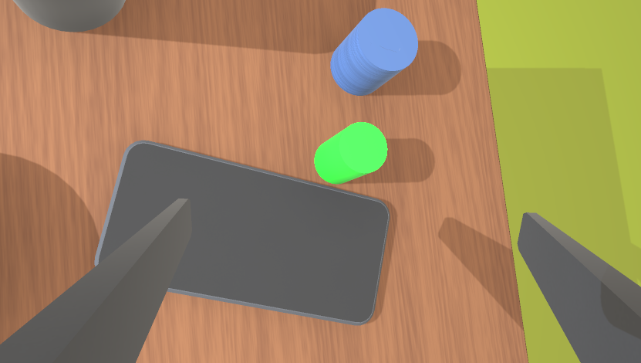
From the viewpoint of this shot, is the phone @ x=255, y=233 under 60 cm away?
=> Yes.
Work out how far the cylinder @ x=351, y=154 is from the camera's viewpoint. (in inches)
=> 10.3 in.
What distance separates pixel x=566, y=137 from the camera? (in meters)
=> 1.207 m.
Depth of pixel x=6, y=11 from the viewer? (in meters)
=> 0.262 m.
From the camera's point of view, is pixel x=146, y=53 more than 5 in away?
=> Yes.
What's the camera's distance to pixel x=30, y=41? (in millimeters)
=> 264 mm.
